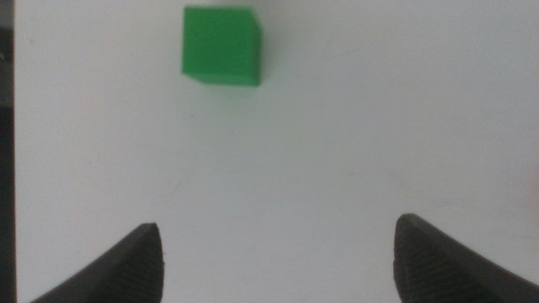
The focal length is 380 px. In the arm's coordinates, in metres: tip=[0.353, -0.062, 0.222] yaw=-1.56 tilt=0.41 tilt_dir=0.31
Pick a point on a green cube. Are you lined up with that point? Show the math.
Green cube: pixel (221, 45)
Spot straight below the gripper: (308, 188)
Offset right in the picture ≈ -0.055 m
Offset up in the picture ≈ 0.108 m
Picture right, in the arm's axes = (cos(yaw), sin(yaw)) = (cos(-1.56), sin(-1.56)) = (0.011, -1.000)
Picture up, in the arm's axes = (-sin(yaw), cos(yaw)) = (1.000, 0.011)
Move = offset right × picture right + offset up × picture up = -0.055 × (0.011, -1.000) + 0.108 × (1.000, 0.011) = (0.107, 0.056) m
New position = tip + move = (0.353, -0.062) + (0.107, 0.056) = (0.460, -0.006) m
Length of the move = √(0.107² + 0.056²) = 0.121 m
Lined up (within 0.02 m)? 0.121 ≥ 0.02, so no
